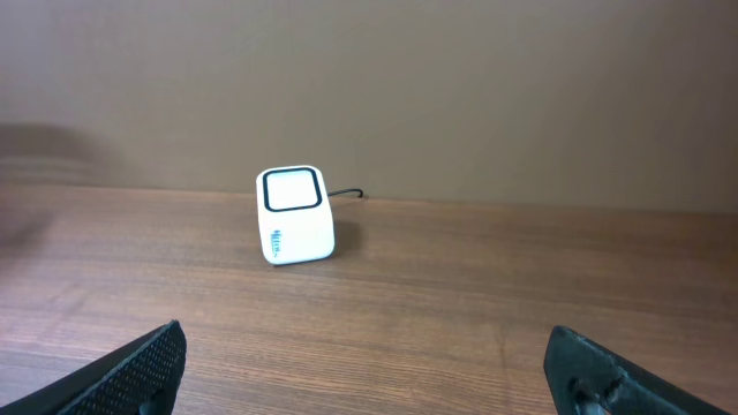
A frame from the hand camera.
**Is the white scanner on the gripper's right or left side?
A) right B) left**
B) left

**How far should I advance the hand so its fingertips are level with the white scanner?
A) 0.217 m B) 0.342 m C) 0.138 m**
B) 0.342 m

